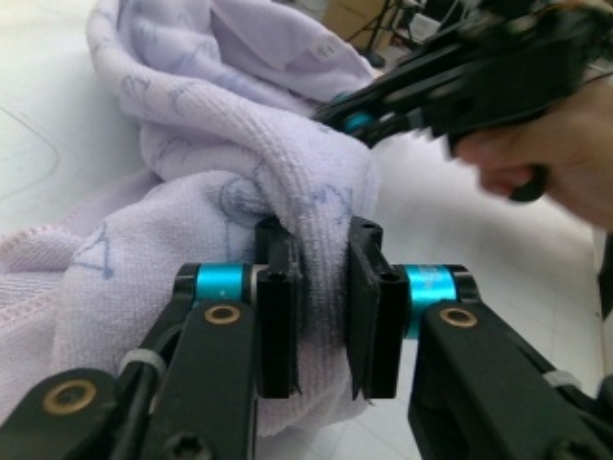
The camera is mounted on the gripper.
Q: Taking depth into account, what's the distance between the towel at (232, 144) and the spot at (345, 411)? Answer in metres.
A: My estimate is 0.086 metres.
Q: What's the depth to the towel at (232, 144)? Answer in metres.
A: Roughly 0.126 metres.
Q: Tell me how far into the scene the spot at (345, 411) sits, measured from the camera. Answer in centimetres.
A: The depth is 12.2 centimetres.
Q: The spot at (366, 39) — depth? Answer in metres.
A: I'd estimate 2.703 metres.
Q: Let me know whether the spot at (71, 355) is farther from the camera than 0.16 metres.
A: No.
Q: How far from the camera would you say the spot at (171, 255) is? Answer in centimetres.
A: The camera is 10.0 centimetres from the spot at (171, 255).
